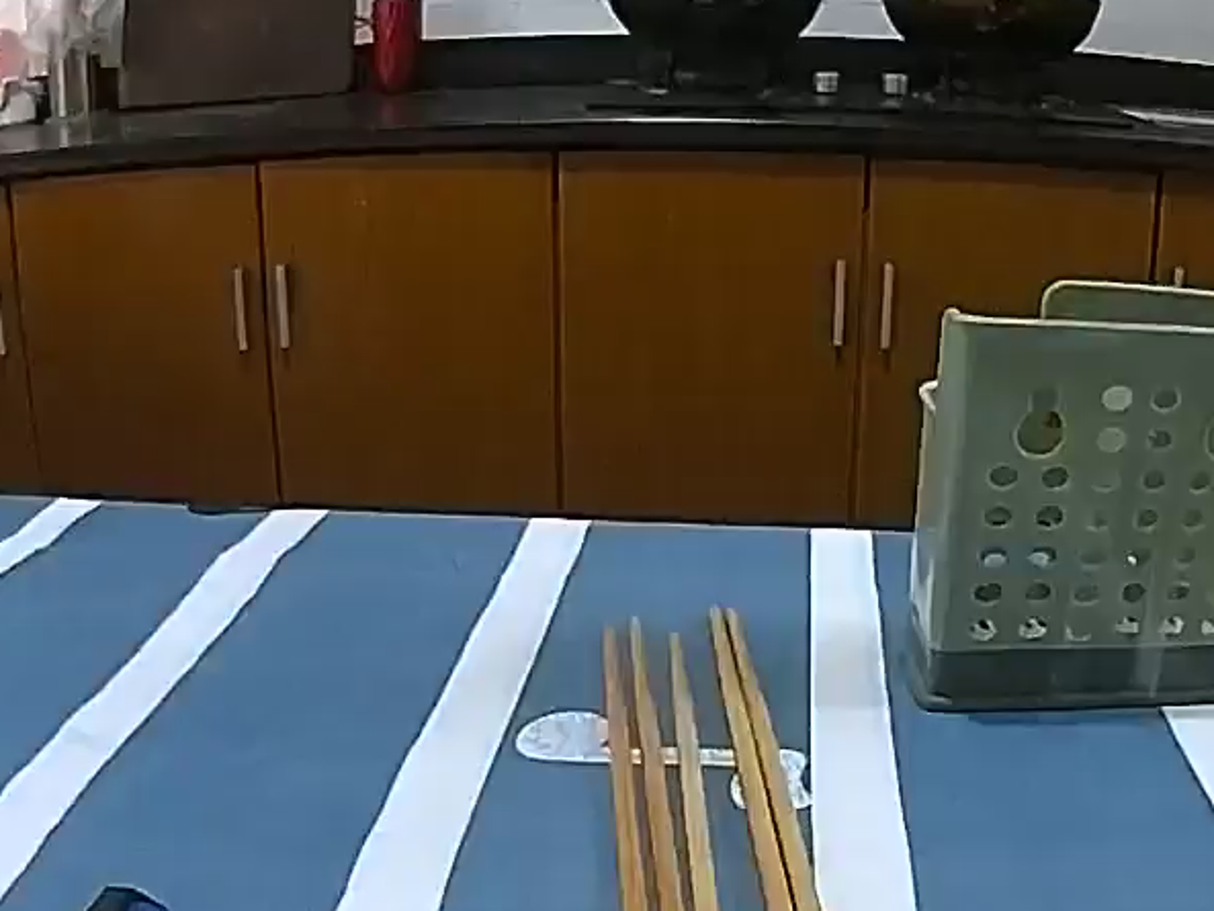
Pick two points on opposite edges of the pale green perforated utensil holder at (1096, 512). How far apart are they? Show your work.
Physical size ≈ 15.8 cm
Opposite edges: (1103, 706), (1124, 283)
Size in the image = √((1124 − 1103)² + (706 − 283)²) = 424 px
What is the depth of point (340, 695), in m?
0.445
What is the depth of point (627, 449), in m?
1.627
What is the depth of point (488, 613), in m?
0.512
